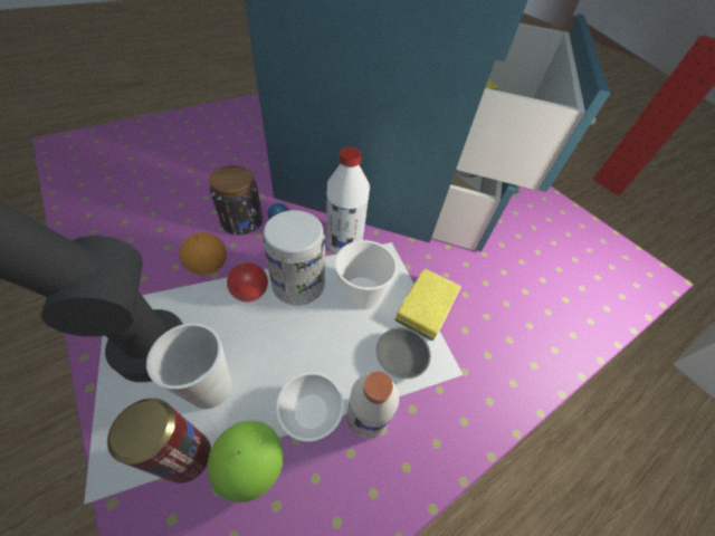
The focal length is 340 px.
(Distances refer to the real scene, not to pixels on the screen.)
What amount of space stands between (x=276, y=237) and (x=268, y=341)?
0.155 meters

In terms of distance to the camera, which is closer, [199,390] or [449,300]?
[199,390]

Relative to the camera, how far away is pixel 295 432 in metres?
0.408

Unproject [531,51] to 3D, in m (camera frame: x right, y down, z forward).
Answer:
(0.323, -0.402, 0.636)

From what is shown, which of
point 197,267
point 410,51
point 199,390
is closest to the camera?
point 199,390

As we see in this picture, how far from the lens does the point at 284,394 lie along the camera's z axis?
425 mm

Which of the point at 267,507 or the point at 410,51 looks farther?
the point at 410,51

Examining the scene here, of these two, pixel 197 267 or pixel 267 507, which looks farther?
pixel 197 267

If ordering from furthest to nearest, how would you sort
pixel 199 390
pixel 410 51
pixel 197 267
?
pixel 197 267 > pixel 410 51 > pixel 199 390

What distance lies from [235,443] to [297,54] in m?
0.483

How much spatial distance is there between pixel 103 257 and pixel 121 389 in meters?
0.199

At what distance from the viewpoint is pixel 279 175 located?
63.6cm

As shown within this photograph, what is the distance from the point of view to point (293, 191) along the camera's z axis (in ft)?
2.147

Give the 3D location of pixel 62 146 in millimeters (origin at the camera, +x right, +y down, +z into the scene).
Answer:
(-636, -261, 736)

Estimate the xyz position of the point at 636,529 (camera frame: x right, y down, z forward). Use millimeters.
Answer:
(814, 765, 999)

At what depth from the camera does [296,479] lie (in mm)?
393

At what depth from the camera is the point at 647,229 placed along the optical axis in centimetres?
184.3

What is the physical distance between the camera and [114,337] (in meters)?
0.385

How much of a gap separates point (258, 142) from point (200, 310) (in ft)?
1.509

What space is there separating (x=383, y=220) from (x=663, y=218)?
6.899ft

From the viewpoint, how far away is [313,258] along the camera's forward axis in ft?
1.500

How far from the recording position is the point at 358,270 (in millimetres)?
563

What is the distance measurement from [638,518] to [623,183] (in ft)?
5.556
